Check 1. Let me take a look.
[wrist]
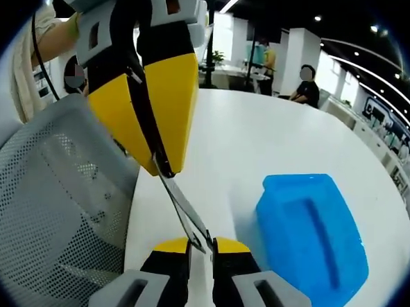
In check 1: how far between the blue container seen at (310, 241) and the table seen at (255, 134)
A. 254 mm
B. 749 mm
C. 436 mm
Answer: A
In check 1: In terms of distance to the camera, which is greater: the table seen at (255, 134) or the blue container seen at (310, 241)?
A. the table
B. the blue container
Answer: A
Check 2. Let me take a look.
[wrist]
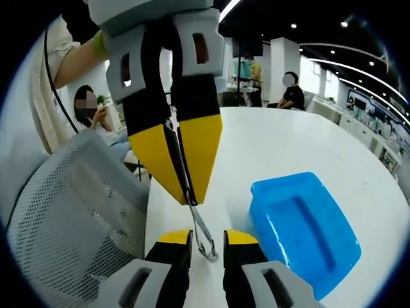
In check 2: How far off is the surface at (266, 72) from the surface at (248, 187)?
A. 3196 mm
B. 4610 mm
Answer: B
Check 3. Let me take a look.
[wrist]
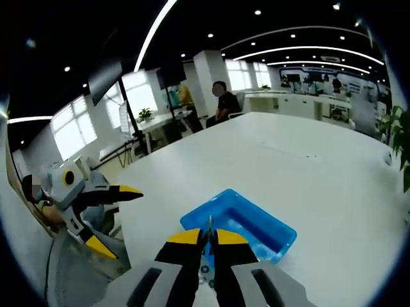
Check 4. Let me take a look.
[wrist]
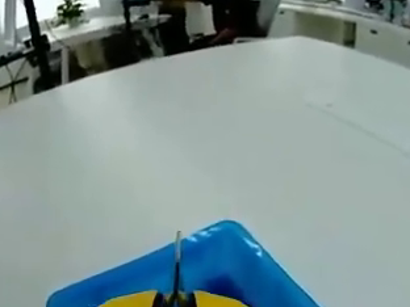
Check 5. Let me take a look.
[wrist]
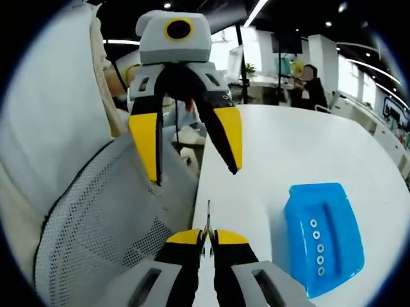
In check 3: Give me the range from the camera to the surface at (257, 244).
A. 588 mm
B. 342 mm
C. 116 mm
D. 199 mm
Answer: D
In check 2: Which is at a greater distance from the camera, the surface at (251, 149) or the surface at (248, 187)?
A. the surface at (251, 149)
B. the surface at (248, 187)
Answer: A
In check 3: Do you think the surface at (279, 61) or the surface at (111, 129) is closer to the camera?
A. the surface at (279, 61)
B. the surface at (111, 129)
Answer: B
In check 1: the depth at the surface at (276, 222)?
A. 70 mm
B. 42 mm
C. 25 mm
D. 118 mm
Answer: D
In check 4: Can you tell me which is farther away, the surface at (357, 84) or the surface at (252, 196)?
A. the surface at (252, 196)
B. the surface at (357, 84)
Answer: B
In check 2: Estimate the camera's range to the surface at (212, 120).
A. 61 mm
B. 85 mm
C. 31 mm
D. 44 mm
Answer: A
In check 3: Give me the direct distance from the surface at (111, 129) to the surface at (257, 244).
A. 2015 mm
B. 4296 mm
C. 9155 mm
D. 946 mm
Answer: B
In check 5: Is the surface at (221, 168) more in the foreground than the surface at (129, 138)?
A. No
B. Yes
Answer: A
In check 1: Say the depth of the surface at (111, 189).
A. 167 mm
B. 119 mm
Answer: A
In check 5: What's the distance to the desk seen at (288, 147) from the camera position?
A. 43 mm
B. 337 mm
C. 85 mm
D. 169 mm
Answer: B
